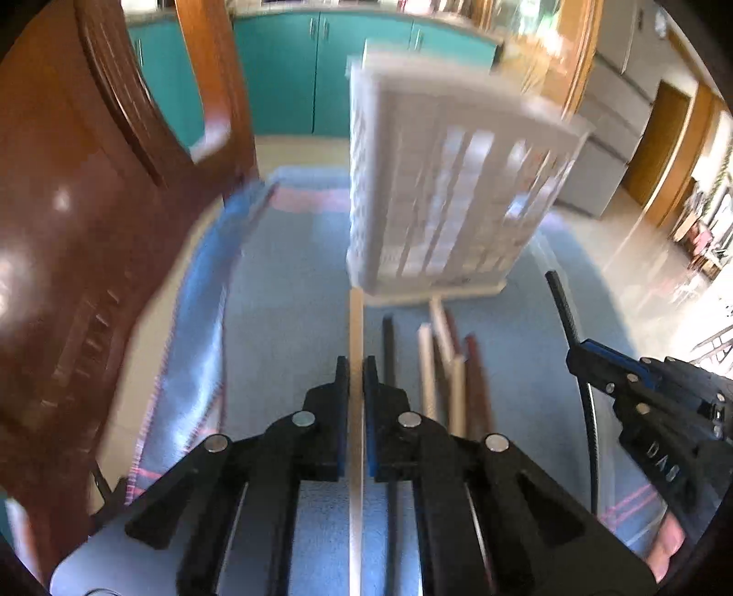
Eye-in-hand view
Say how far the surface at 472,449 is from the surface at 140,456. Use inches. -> Around 7 in.
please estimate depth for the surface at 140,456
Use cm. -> 11 cm from the camera.
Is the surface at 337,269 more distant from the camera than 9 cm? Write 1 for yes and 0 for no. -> 1
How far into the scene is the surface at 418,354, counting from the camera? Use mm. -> 178 mm or so.
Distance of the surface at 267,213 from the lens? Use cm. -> The surface at 267,213 sits about 23 cm away.
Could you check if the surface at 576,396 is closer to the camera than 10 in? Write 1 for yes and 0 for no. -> 1
